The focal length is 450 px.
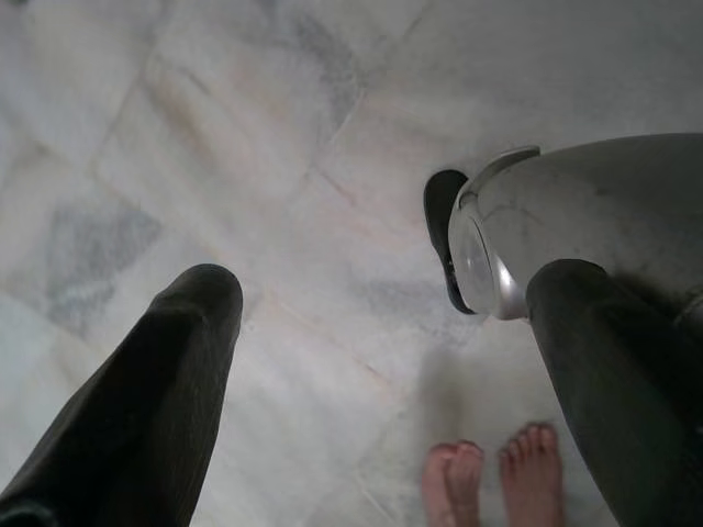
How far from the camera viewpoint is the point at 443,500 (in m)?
0.55

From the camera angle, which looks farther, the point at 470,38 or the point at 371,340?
the point at 371,340

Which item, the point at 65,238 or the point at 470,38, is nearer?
the point at 470,38

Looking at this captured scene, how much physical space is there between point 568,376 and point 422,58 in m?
0.55

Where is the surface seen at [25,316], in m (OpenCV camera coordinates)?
(-0.522, 0.086, 0.705)

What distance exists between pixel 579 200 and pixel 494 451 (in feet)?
2.01

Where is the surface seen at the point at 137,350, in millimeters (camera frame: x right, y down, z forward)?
(-32, 13, 66)

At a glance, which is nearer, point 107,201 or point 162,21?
point 162,21

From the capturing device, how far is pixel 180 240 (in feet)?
2.10

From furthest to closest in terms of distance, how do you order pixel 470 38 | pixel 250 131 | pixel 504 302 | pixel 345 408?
pixel 345 408 → pixel 250 131 → pixel 470 38 → pixel 504 302

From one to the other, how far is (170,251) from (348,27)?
390 millimetres

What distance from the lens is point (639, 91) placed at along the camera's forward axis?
537 mm

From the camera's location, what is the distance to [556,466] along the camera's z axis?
62.2 cm

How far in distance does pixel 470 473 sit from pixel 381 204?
357 millimetres

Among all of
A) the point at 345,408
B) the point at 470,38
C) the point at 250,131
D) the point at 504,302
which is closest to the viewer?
the point at 504,302

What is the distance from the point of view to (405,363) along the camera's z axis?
638 mm

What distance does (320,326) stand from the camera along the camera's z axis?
2.112 ft

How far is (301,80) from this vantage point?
1.897ft

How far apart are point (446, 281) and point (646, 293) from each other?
0.51 metres

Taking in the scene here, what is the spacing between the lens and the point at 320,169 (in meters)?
0.60

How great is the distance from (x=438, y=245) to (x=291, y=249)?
202mm

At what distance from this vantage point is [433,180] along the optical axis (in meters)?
0.58

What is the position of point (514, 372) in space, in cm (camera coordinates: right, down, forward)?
(22.2, 15.4, 62.3)
